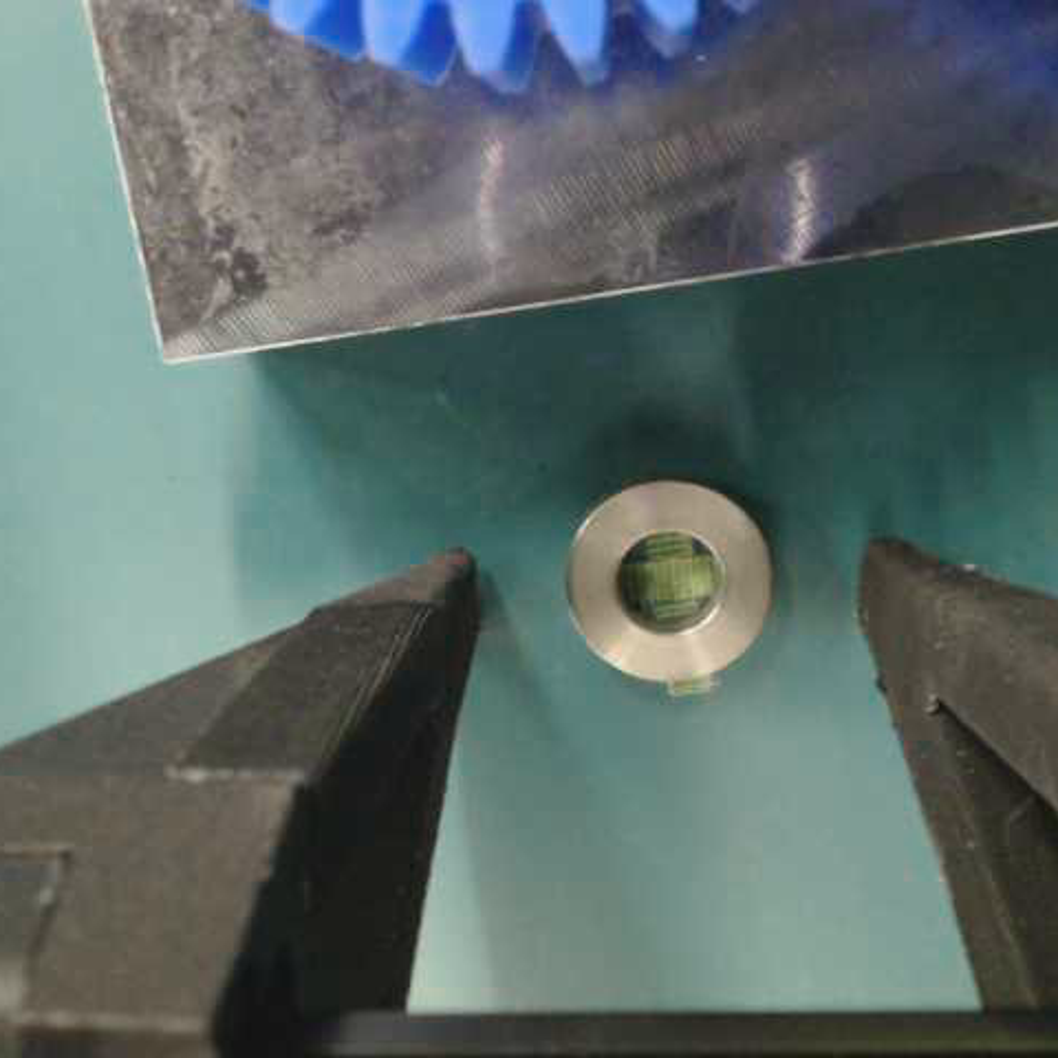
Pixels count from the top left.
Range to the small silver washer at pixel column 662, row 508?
about 16.4 centimeters
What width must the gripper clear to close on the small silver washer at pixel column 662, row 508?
about 2.4 centimeters
